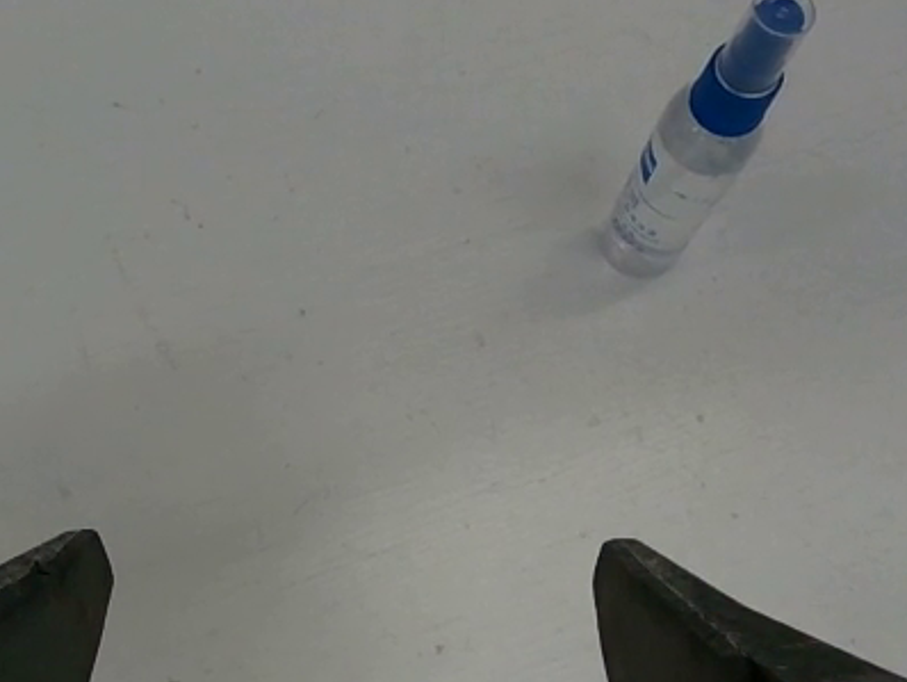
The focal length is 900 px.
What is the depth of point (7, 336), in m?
0.35
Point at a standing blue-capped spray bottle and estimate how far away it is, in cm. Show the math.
Location: (693, 147)
Edges: (670, 103), (750, 156)
Apparent span = √((750 − 670)² + (156 − 103)²) = 96 px
Real span ≈ 3.0 cm
Depth = focal length × real span / apparent span = 900 × 3.0 / 96 = 28.1 cm
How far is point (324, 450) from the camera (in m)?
0.34
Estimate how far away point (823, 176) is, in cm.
36.6
